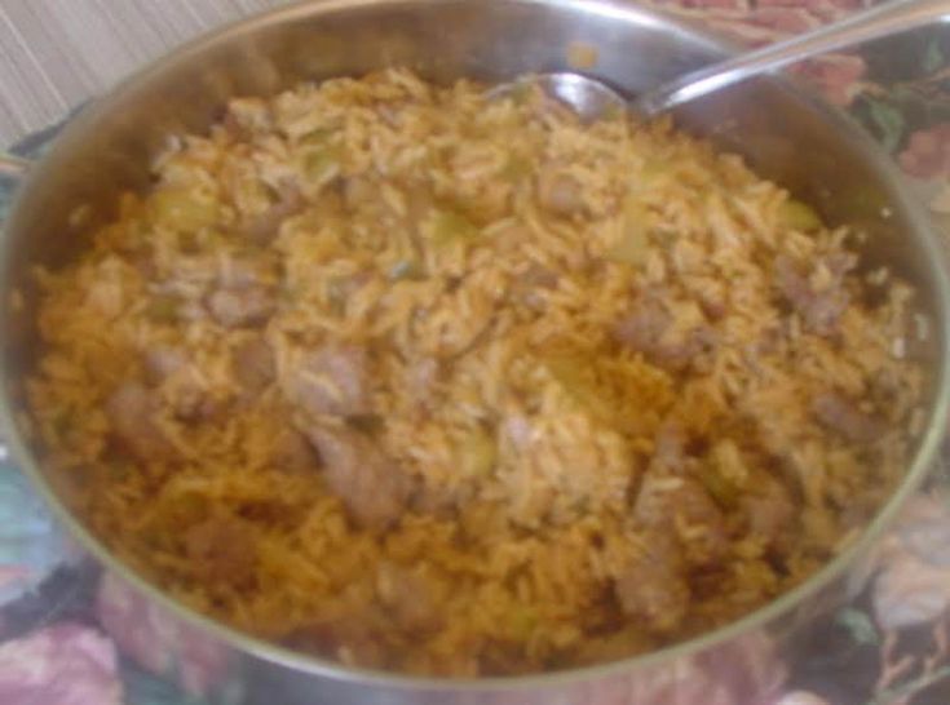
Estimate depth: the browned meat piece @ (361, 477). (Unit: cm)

Estimated at 58.0 cm.

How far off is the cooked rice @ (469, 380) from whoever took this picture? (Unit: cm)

Depth: 60.6 cm.

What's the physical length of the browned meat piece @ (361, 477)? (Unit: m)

0.034 m.

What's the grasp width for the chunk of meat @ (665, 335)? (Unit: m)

I'd estimate 0.017 m.

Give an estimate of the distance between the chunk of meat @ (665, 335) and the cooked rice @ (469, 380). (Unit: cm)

Close to 6.2 cm.

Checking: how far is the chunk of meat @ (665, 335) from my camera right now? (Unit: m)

Its depth is about 0.621 m.

